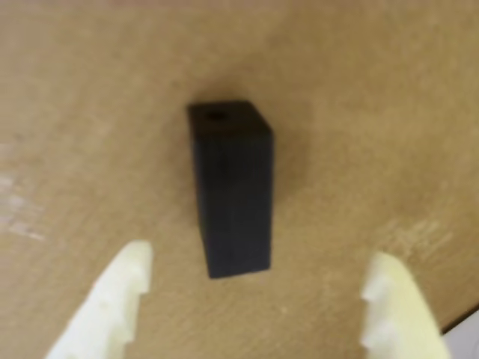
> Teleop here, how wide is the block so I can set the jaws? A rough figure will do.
Approx. 17 mm
